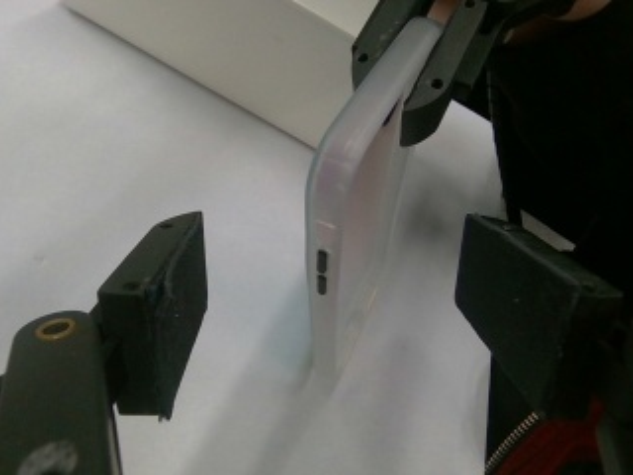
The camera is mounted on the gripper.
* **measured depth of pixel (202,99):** 13 in.
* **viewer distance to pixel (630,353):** 3 in.
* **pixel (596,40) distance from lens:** 9 in.
